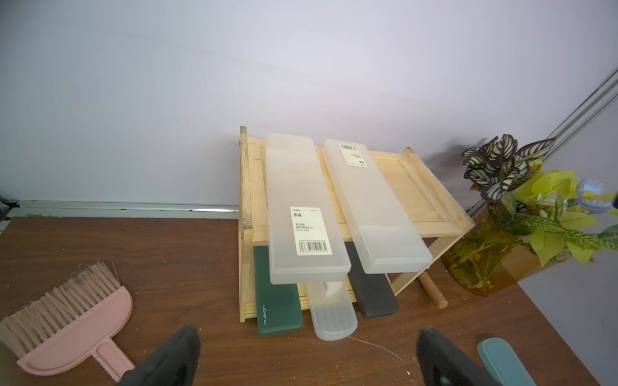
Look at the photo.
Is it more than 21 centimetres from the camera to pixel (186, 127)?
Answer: Yes.
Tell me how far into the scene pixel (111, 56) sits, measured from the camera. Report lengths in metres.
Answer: Around 0.300 metres.
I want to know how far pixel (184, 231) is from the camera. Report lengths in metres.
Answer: Around 0.450 metres.
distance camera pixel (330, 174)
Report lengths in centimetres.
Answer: Around 28.3 centimetres.
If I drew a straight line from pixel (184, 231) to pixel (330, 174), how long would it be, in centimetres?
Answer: Around 34.4 centimetres.
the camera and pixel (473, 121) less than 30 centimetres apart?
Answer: No.
